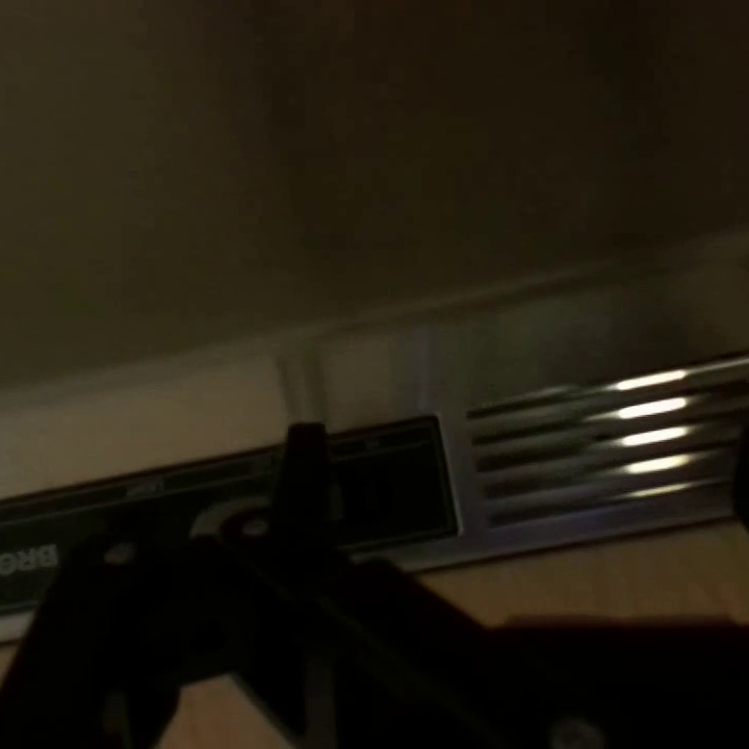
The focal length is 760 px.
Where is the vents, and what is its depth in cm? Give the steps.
Location: (649, 438)
Edges: (642, 374), (666, 502)
Span in the image = √((666 − 642)² + (502 − 374)²) = 130 px
Real span ≈ 3.0 cm
Distance = focal length × real span / span in the image = 760 × 3.0 / 130 = 17.5 cm
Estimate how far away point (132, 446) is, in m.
0.197
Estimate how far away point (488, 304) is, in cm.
18.5
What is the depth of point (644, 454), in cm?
18.0
